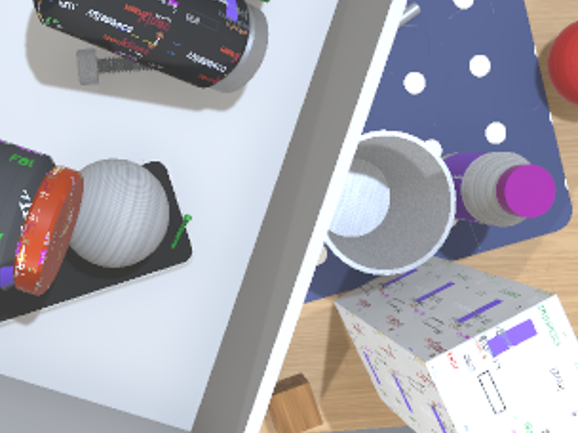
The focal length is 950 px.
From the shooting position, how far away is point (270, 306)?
0.51 meters

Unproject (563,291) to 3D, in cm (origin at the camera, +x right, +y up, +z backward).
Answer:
(19.4, -5.3, -68.0)

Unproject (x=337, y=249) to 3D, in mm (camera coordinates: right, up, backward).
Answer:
(28, -19, -556)

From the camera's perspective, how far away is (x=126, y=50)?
20.95 inches

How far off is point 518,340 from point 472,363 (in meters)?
0.03

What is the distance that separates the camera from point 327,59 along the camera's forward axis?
23.52 inches

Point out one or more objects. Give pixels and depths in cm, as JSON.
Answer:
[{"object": "jar", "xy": [147, 8], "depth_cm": 51.5}]

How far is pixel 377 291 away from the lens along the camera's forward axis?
0.62m

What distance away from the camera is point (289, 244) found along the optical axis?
519 millimetres

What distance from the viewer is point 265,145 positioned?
2.079 feet

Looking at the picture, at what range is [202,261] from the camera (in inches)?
24.84

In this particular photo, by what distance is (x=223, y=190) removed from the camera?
2.069ft
